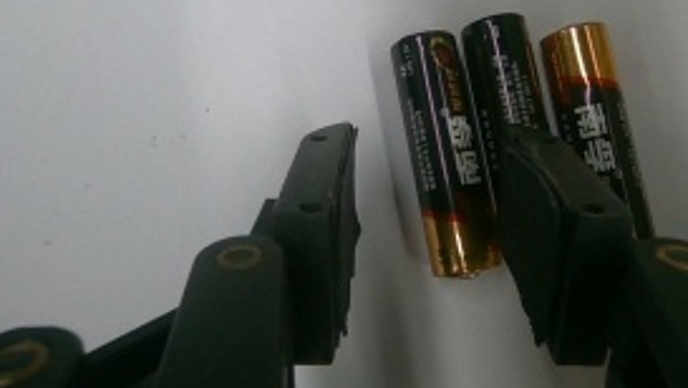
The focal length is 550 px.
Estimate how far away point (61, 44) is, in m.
0.120
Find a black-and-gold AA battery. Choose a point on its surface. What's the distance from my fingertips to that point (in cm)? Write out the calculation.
Where the fingertips would meet: at (428, 188), depth: about 11.2 cm
Black-and-gold AA battery: at (427, 64), depth: about 11.2 cm
Ahead = object depth - fingertip depth = 11.2 - 11.2 = 0.0 cm
Right of the fingertips: about 0.0 cm
Down from the fingertips: about -2.5 cm
Total distance = sqrt(ahead^2 + right^2 + down^2) = sqrt(0.0^2 + 0.0^2 + (-2.5)^2) = 2.5 cm
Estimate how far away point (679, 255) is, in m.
0.069
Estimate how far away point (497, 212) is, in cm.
11.1
